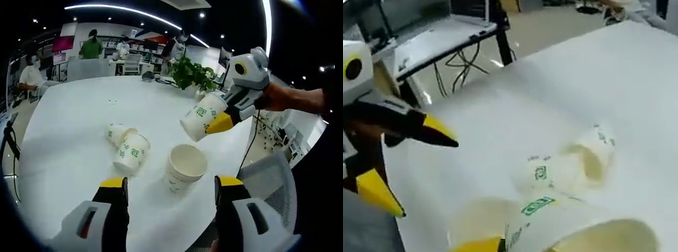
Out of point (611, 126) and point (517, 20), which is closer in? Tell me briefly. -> It's point (611, 126).
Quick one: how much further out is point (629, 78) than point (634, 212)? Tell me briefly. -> It's 23.9 centimetres deeper.
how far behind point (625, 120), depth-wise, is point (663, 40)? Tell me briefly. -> The gap is 28.2 centimetres.
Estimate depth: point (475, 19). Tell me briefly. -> Looks like 49.7 centimetres.
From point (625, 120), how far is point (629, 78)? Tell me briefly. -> 17.2 centimetres or so.
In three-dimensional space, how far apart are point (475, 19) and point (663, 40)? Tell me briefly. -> Estimated: 74.6 centimetres.
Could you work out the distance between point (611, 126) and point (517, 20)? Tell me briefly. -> Just about 393.5 centimetres.
